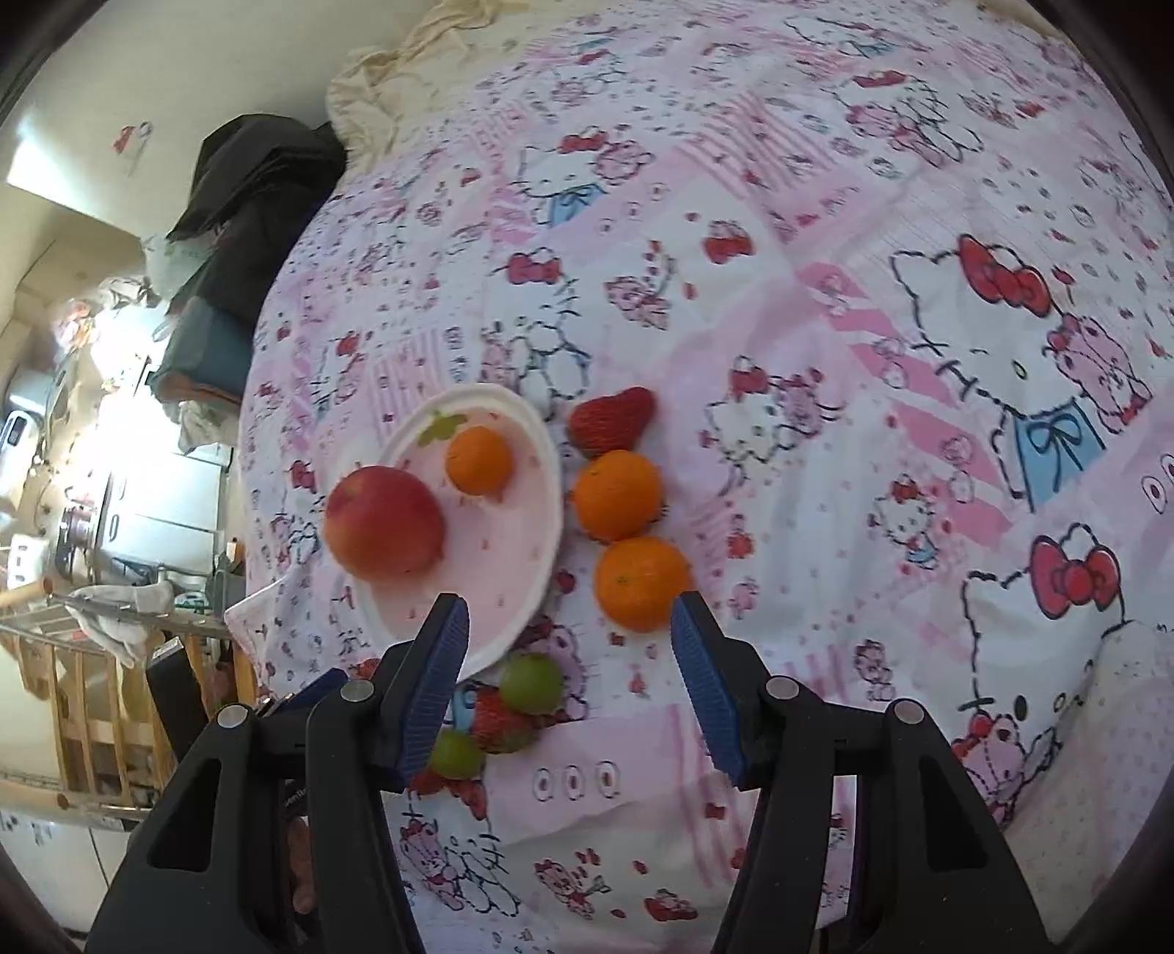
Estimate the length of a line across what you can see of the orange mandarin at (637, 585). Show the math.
Real size ≈ 4.3 cm
Edge pixels: (615, 623), (665, 540)
Size in the image = √((665 − 615)² + (623 − 540)²) = 97 px
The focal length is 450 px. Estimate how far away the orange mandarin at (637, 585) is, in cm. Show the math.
Depth = focal length × real size ÷ size in the image = 450 × 4.3 ÷ 97 = 19.9 cm
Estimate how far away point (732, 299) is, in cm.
20.9
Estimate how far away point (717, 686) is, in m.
0.07
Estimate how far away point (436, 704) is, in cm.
8.3
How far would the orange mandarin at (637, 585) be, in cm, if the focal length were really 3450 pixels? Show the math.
Depth = focal length × real size ÷ size in the image = 3450 × 4.3 ÷ 97 = 152.9 cm
